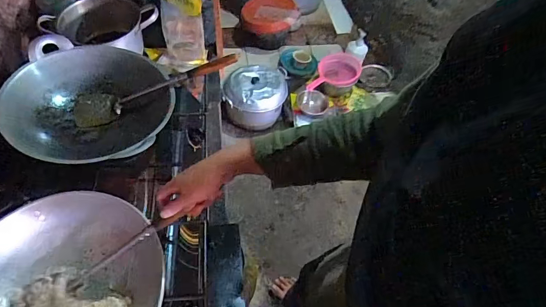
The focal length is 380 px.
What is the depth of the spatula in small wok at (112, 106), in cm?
87.8
